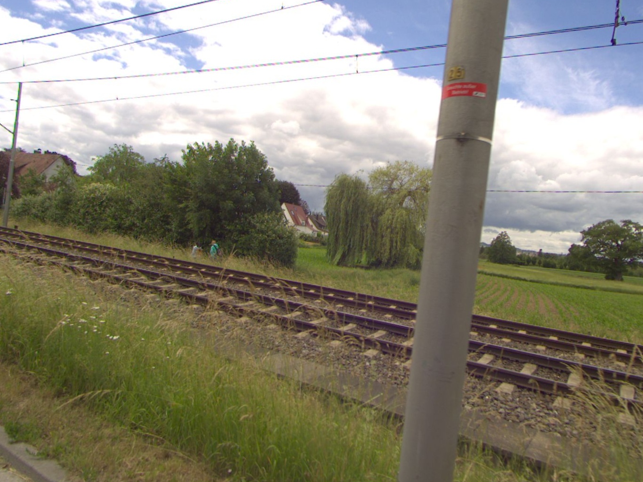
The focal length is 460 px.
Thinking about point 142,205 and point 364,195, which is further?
point 364,195

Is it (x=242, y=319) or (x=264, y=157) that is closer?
(x=242, y=319)

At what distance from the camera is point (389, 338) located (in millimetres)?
8221

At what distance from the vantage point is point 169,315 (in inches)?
323

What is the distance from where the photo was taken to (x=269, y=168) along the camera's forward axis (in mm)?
28525

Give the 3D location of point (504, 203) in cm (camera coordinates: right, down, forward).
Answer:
(68, -13, 167)

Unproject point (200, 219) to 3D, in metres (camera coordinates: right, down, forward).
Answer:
(-7.23, -1.22, 28.64)

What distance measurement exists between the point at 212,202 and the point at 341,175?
93.5 ft

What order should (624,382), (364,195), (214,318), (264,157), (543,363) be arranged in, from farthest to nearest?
(364,195)
(264,157)
(214,318)
(543,363)
(624,382)

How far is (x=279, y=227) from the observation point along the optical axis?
2724cm

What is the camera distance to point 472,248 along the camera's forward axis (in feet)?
5.39

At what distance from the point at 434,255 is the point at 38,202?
160 ft

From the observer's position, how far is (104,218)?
35.7 meters

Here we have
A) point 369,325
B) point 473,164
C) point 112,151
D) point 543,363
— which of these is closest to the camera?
point 473,164

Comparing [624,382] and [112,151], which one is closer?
[624,382]

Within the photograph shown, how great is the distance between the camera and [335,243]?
55.1m

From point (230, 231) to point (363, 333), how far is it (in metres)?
22.1

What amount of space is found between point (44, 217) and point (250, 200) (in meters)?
23.6

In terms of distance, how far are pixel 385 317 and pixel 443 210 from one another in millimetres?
8671

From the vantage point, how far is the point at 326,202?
56.2 meters

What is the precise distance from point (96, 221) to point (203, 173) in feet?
45.1

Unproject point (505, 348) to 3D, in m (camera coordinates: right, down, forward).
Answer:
(2.99, 1.68, 7.28)

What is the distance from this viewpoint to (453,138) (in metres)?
1.67
